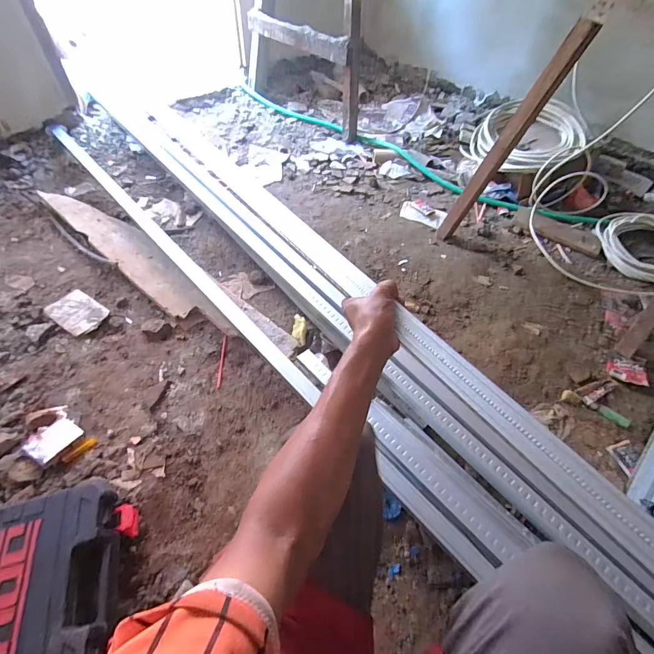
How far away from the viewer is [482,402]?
0.393 meters

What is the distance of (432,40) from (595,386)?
188.4 centimetres

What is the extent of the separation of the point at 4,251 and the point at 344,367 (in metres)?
1.206

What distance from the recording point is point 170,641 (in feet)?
0.647

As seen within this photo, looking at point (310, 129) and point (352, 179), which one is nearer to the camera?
point (352, 179)

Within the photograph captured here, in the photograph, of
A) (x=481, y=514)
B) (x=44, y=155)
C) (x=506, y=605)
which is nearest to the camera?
(x=506, y=605)

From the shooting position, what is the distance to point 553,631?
0.294m

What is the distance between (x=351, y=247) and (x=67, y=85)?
1301 millimetres

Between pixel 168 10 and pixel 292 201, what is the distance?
3.369ft

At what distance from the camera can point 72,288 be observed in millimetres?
1012

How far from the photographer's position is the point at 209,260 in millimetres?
1154

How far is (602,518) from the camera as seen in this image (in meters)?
0.324

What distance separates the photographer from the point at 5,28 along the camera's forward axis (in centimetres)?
126.4

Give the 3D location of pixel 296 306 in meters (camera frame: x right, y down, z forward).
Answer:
(-0.086, -0.056, 1.021)

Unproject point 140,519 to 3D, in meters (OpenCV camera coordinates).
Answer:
(-0.337, 0.349, 0.667)

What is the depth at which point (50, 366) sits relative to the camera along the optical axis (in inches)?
33.95

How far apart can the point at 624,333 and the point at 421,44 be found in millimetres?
1801

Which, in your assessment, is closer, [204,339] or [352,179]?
[204,339]

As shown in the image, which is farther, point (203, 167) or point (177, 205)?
point (203, 167)

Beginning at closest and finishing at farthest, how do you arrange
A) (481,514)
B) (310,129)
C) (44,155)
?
(481,514)
(44,155)
(310,129)

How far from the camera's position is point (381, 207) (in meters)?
1.345

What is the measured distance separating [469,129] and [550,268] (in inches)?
26.93

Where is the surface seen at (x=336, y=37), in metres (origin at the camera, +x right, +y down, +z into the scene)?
(0.036, -1.068, 1.360)
